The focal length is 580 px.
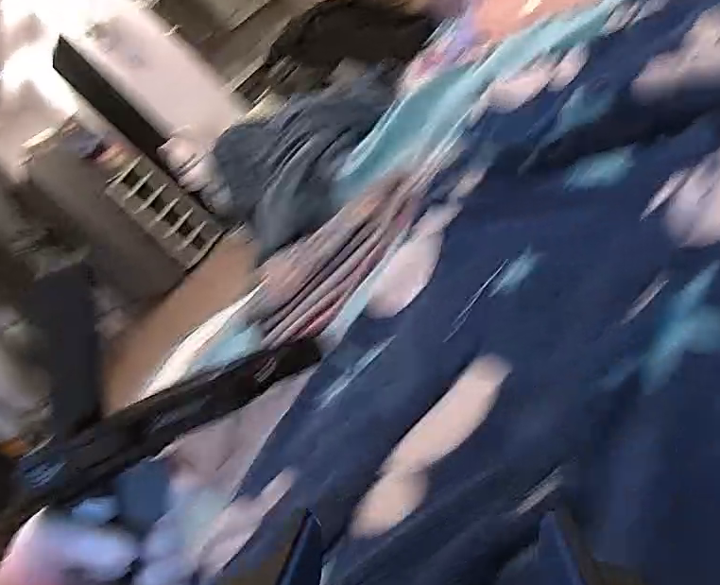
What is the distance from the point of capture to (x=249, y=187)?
1.36m

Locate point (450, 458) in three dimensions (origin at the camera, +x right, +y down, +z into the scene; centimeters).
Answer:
(3.4, 6.2, 21.1)

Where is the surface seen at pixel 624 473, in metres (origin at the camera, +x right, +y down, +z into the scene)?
(0.078, 0.053, 0.153)

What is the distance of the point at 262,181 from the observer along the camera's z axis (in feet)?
4.19

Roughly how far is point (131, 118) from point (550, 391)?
4.09 m

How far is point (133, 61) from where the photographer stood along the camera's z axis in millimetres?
3228

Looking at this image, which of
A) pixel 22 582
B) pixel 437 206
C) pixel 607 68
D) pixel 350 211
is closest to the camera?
pixel 22 582

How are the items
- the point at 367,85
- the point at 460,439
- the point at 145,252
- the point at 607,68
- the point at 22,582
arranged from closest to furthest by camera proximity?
the point at 460,439 → the point at 22,582 → the point at 607,68 → the point at 367,85 → the point at 145,252

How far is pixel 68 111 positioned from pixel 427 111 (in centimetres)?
403.0

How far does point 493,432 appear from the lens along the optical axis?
20.3 centimetres

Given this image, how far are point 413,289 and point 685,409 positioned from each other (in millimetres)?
212

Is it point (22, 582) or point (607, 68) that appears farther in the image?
point (607, 68)

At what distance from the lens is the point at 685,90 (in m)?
0.27

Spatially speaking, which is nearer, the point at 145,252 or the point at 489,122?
the point at 489,122

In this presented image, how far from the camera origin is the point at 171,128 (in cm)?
357.1

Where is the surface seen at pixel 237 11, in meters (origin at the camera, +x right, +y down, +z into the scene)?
(-0.900, -1.990, 3.711)

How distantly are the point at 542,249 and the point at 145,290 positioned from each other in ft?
14.70

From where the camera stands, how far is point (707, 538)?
0.12 meters

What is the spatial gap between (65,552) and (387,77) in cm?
118.2

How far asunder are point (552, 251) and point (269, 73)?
4.719 feet

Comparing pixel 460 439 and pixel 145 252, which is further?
pixel 145 252

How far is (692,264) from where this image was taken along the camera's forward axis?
19.5 centimetres

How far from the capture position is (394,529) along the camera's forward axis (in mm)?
201
